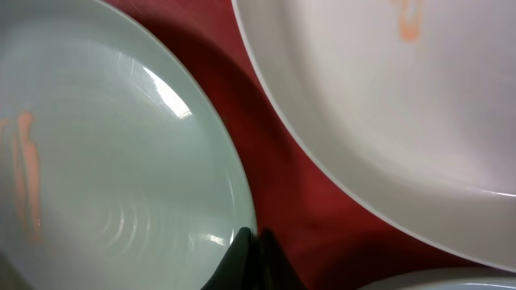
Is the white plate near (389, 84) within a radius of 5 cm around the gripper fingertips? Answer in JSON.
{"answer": false}
